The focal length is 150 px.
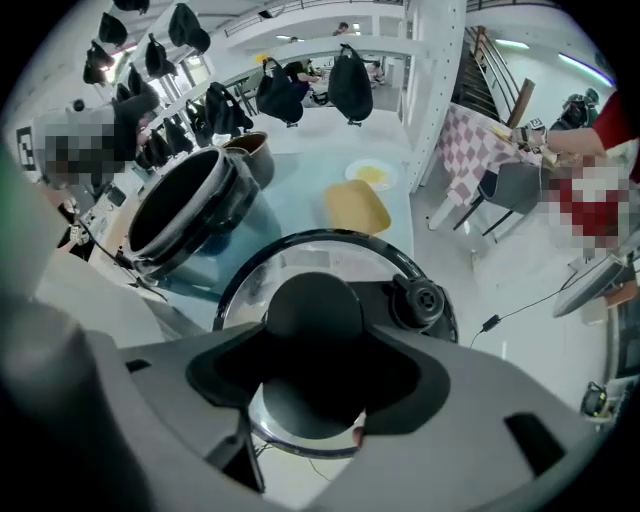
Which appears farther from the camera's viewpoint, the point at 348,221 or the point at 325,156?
the point at 325,156

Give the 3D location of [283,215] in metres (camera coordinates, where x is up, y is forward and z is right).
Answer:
(0.096, 0.383, -0.092)

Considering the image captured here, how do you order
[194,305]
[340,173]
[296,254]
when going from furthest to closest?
1. [340,173]
2. [194,305]
3. [296,254]

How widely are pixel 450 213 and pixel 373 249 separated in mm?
1423

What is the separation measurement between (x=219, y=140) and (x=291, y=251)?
0.882 metres

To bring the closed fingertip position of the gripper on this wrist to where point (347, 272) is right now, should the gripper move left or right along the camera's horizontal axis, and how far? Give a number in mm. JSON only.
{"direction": "right", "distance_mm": 35}

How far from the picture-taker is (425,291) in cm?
10.7

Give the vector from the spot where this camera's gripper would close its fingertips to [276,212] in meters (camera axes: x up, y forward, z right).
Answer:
(0.160, 0.286, -0.107)

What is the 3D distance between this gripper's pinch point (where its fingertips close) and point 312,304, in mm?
20

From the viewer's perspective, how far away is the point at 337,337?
0.302ft

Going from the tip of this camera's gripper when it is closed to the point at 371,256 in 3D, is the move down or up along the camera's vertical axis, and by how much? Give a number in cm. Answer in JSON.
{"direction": "up", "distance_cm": 4.9}

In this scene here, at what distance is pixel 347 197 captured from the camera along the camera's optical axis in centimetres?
37.0

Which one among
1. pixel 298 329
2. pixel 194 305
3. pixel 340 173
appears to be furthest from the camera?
pixel 340 173

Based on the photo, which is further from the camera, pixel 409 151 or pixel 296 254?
pixel 409 151

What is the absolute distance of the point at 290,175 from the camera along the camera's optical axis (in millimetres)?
457

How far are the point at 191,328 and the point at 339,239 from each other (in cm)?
41.7

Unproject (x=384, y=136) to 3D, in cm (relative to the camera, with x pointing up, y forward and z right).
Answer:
(54.4, 57.3, 31.0)

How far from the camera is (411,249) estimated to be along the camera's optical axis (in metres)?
0.297

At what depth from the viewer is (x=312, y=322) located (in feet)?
0.311

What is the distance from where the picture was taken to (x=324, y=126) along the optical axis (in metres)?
0.656

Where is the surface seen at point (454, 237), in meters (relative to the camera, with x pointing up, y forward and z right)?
(0.114, 0.944, 1.066)

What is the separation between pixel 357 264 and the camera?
14.5 centimetres

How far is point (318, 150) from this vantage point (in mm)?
555

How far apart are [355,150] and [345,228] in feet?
1.365

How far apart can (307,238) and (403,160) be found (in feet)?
2.200

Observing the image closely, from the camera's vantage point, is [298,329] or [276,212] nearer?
[298,329]

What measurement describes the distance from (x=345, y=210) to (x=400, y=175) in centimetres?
22.0
